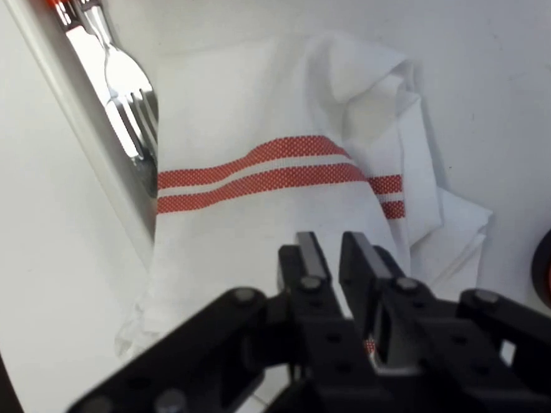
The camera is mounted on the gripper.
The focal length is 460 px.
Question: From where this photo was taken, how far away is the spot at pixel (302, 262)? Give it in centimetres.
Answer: 14.9

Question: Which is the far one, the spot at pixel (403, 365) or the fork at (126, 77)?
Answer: fork at (126, 77)

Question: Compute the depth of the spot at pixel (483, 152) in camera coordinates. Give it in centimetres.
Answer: 28.7

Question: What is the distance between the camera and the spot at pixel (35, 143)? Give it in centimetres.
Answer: 29.1

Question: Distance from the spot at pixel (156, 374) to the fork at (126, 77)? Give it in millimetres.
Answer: 231

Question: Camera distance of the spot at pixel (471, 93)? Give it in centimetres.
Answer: 28.1

